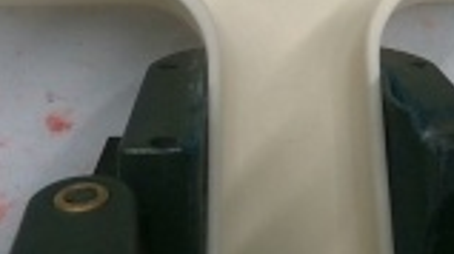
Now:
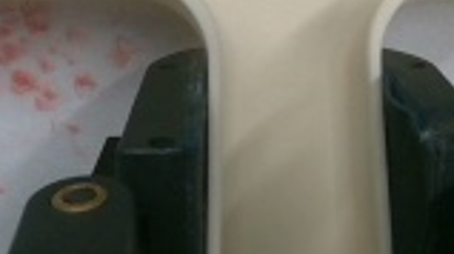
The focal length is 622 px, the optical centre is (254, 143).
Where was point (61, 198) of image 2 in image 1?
on the gripper
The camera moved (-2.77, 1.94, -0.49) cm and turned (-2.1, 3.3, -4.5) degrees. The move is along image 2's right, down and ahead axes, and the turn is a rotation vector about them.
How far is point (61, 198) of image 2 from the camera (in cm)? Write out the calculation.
In image 1: it moves with the camera, so can't triangulate
Depth by eye ≈ 6.6 cm
